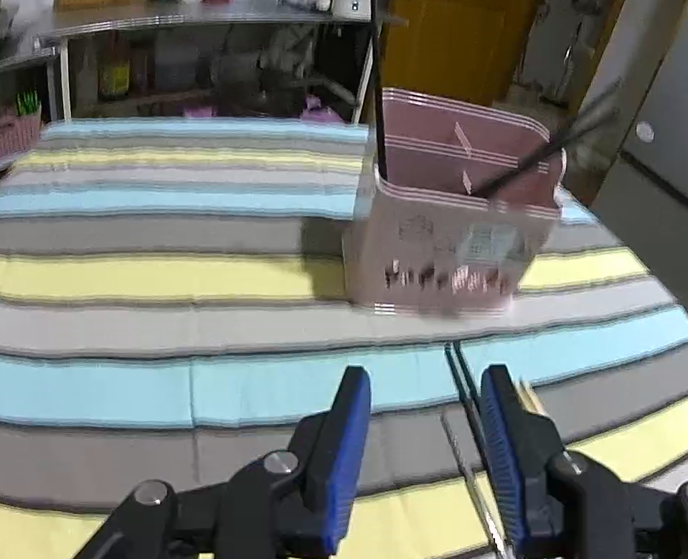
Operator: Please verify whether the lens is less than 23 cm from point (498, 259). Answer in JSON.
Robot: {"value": false}
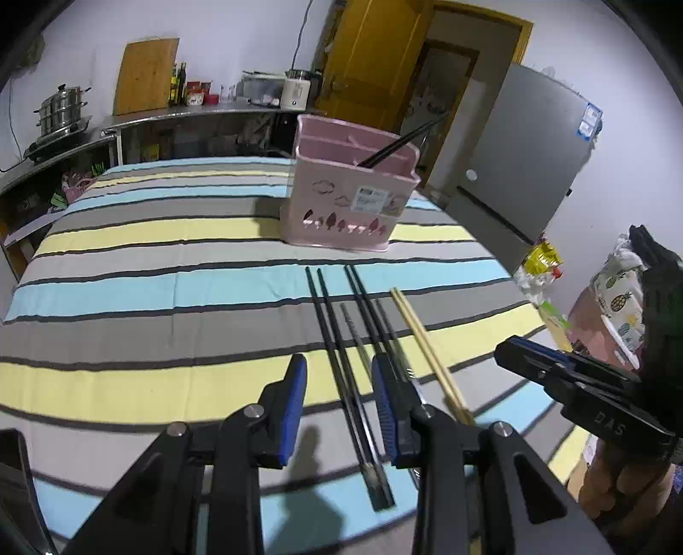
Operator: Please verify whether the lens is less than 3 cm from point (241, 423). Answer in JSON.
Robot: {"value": false}
